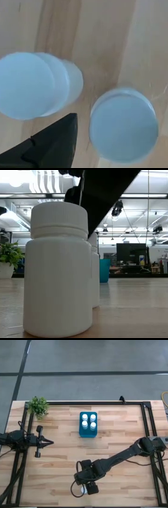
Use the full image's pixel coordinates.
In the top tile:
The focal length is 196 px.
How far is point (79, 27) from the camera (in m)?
0.167
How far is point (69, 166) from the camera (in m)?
0.094
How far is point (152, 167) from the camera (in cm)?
17.2
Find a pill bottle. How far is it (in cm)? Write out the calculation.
Pixel: (123, 125)
Opposite edges: (90, 125), (158, 125)
Size in the image = 158 - 90 = 68 px
Physical size ~ 3.5 cm
Depth = focal length * physical size / size in the image = 196 * 3.5 / 68 = 10.1 cm
